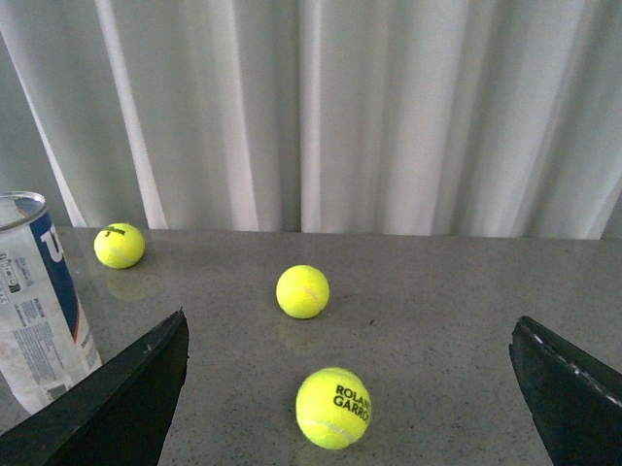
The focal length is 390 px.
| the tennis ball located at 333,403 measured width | 66mm |
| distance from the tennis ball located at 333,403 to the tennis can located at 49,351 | 245mm |
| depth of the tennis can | 324mm |
